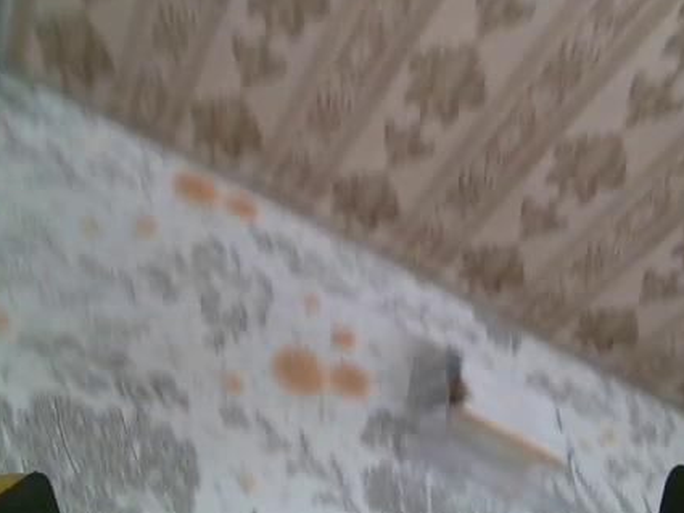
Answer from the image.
does the point at (x=506, y=418) exceed 590 millimetres in distance from the camera
Return a boolean. -> False
How far away from the viewer does the credit cards at (x=459, y=399) sit? [millimetres] -> 412 millimetres.
What depth does the camera see the point at (x=502, y=95) at? [millimetres] -> 500 millimetres.
How far are the credit cards at (x=459, y=399) and the point at (x=211, y=312) from each other? [millimetres] -> 182 millimetres.
Distance from camera to the point at (x=325, y=293): does it exceed 990 millimetres? Return a boolean. -> False
Let me know the depth of the point at (x=573, y=164). [millimetres] -> 527 millimetres.
Report the depth value at the point at (x=369, y=346). [millimetres] -> 495 millimetres.
